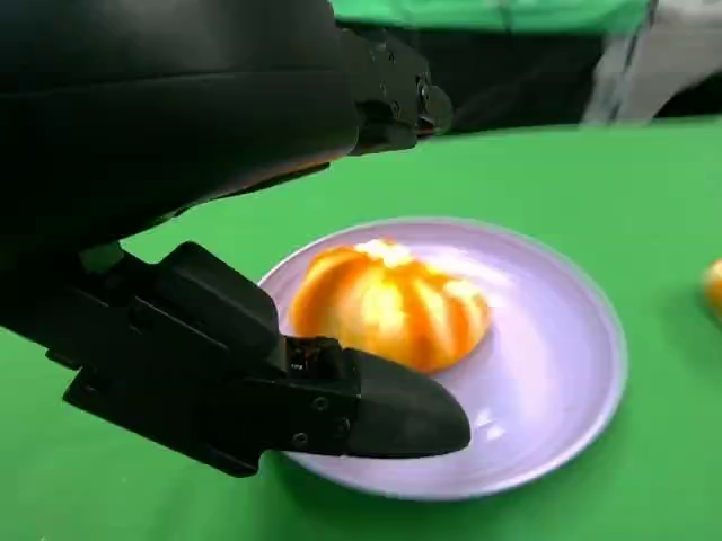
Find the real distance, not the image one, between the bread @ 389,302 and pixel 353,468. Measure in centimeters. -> About 7.9 cm.
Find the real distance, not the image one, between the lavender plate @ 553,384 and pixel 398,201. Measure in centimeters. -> About 23.0 cm.
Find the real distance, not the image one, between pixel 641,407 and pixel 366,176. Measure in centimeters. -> About 32.3 cm.
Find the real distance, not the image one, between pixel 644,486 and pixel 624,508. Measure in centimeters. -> About 1.5 cm.
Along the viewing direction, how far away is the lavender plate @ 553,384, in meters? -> Roughly 0.217 m from the viewpoint.
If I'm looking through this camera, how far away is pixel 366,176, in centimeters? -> Its depth is about 45.5 cm.
